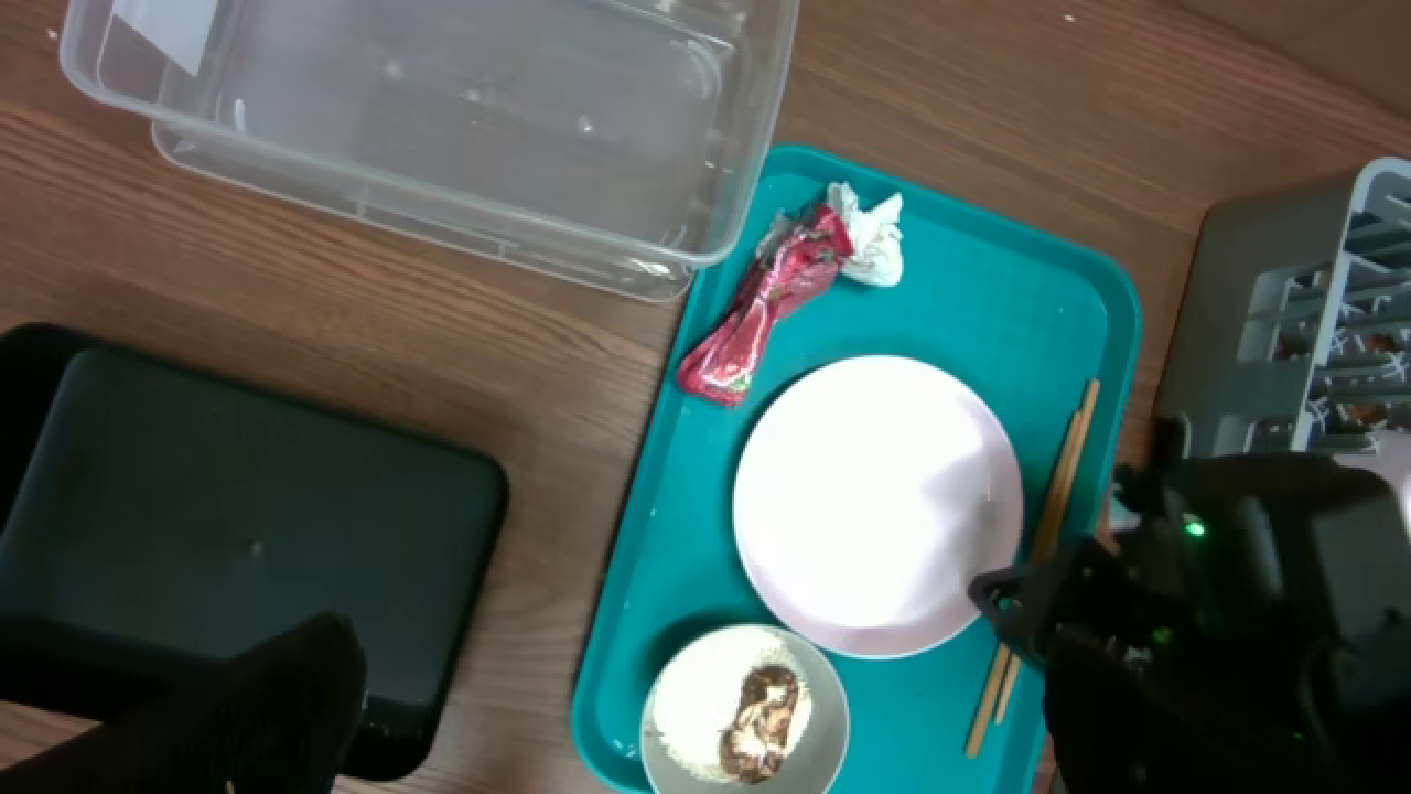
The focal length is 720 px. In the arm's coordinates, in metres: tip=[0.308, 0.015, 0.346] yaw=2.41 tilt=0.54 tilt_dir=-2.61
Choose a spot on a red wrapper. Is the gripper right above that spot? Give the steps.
Red wrapper: pixel (790, 276)
Spot straight below the gripper: (602, 484)
Offset right in the picture: about 0.104 m
Offset up in the picture: about 0.125 m
Picture right, in the arm's axes = (cos(yaw), sin(yaw)) = (cos(2.41), sin(2.41)) = (-0.744, 0.668)
Picture up, in the arm's axes = (-sin(yaw), cos(yaw)) = (-0.668, -0.744)
Move = offset right * picture right + offset up * picture up = 0.104 * (-0.744, 0.668) + 0.125 * (-0.668, -0.744) = (-0.161, -0.024) m
Target = tip + move = (0.308, 0.015) + (-0.161, -0.024) = (0.147, -0.009) m
Distance to move = sqrt((-0.161)^2 + (-0.024)^2) = 0.163 m
Lined up (within 0.02 m)? 0.163 >= 0.02, so no
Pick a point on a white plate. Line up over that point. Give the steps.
White plate: pixel (878, 488)
Spot straight below the gripper: (602, 484)
Offset right in the picture: about 0.176 m
Offset up in the picture: about -0.002 m
Picture right, in the arm's axes = (cos(yaw), sin(yaw)) = (cos(2.41), sin(2.41)) = (-0.744, 0.668)
Picture up, in the arm's axes = (-sin(yaw), cos(yaw)) = (-0.668, -0.744)
Move = offset right * picture right + offset up * picture up = 0.176 * (-0.744, 0.668) + (-0.002) * (-0.668, -0.744) = (-0.130, 0.119) m
Target = tip + move = (0.308, 0.015) + (-0.130, 0.119) = (0.178, 0.134) m
Distance to move = sqrt((-0.130)^2 + 0.119^2) = 0.176 m
Lined up before the move (within 0.02 m)? 0.176 >= 0.02, so no
